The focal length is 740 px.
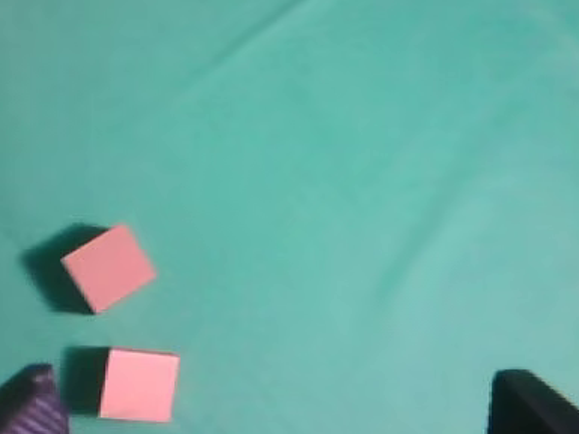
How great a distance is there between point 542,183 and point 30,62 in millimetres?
279

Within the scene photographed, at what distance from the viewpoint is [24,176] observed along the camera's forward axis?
343 millimetres

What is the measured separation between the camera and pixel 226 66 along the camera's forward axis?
0.373 meters

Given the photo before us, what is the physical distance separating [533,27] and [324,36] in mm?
128

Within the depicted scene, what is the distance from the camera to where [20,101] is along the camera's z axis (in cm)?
34.5

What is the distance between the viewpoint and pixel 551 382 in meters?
0.404

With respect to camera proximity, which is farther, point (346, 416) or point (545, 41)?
point (545, 41)

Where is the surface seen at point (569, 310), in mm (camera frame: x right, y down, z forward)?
(154, 51, 412)

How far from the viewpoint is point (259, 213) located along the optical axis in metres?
0.369

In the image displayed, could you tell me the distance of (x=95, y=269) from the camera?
32.0cm

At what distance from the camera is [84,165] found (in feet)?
1.147

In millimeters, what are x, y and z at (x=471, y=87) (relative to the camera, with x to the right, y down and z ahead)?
(102, -73, 414)

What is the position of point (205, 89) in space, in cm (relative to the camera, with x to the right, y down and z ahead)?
(-4.2, -6.4, 36.8)

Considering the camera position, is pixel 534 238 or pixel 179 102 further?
pixel 534 238

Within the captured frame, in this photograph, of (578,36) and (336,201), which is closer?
(336,201)

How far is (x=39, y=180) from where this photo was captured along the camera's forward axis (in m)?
0.344

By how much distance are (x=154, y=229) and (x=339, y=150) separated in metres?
0.105

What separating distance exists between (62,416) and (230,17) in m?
0.295

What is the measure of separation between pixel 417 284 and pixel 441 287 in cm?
1.4

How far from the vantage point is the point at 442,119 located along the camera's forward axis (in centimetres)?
40.7

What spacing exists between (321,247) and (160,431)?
11.8cm
